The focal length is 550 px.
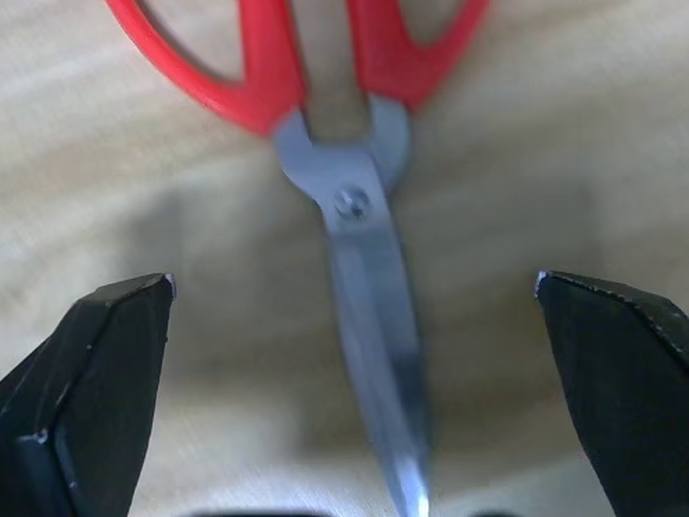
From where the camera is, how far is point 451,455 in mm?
112

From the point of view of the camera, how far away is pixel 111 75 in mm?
118

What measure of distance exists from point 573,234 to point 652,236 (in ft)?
0.051

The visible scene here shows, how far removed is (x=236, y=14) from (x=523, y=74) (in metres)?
0.062

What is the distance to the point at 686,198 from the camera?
0.372 ft

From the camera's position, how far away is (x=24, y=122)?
118mm

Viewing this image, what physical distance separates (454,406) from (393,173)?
0.048 m

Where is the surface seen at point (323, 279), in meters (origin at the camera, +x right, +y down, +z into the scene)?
(-0.004, 0.004, 0.114)

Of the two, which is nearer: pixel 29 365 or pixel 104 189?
pixel 29 365

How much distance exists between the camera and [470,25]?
0.111m

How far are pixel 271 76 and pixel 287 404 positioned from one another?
0.067 metres

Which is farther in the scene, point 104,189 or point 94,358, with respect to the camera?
point 104,189

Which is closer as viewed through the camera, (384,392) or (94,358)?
(94,358)

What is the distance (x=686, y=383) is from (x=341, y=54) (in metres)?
0.086

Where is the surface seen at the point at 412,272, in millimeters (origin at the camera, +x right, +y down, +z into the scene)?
(14, 3, 113)

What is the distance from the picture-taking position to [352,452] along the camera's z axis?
113 millimetres

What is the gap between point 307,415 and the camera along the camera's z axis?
0.113 metres

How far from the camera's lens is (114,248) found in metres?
0.116

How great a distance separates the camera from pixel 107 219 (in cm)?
11.6

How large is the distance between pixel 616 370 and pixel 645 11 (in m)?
0.078

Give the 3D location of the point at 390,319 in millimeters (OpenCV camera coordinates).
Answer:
(9, 12, 106)
